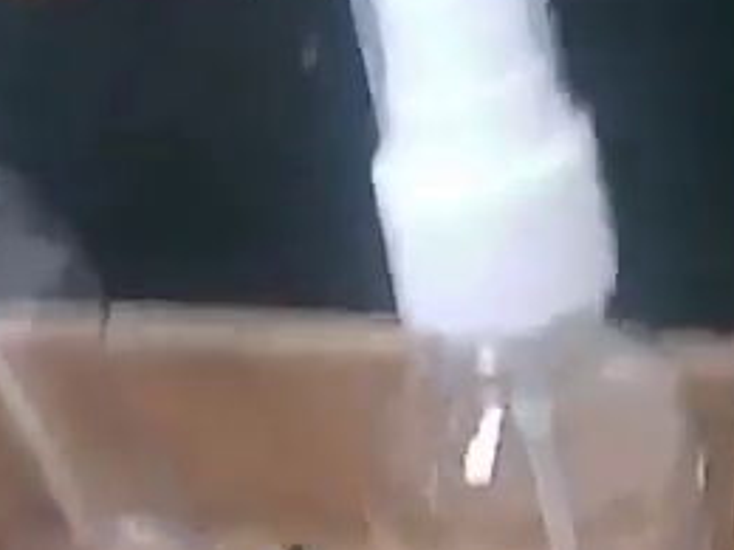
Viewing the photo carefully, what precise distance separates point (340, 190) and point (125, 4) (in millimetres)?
147

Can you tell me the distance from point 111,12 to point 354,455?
253mm

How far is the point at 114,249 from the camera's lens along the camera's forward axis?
34.6cm

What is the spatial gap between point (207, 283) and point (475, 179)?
21.3 cm

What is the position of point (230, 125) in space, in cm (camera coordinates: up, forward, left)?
(4.4, 38.3, 4.0)

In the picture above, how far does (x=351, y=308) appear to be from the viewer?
0.311 m

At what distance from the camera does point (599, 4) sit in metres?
0.401

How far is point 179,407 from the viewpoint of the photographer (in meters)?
0.249

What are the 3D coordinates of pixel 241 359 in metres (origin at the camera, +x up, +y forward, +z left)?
(-0.016, 0.236, 0.023)

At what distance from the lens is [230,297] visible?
0.322 metres

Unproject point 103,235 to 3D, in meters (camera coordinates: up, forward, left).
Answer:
(0.010, 0.352, 0.071)

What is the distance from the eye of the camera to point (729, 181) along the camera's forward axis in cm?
32.2

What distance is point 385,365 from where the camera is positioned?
0.229m

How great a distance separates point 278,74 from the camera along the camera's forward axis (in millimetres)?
402

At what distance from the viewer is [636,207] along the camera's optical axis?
0.322 meters

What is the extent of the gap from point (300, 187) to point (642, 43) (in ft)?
0.366
